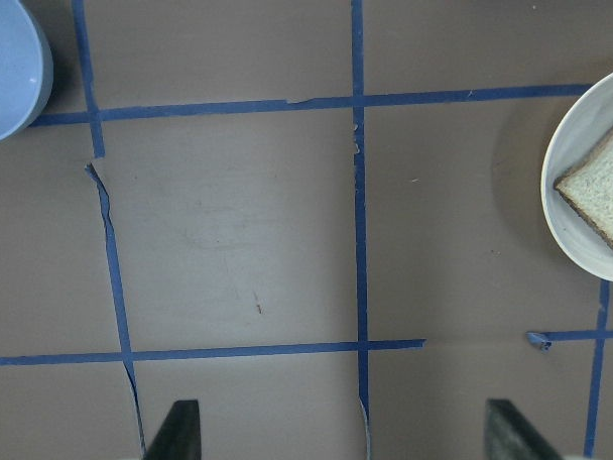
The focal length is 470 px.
Hey, is the bread within 200 mm of your fingertips right now?
nope
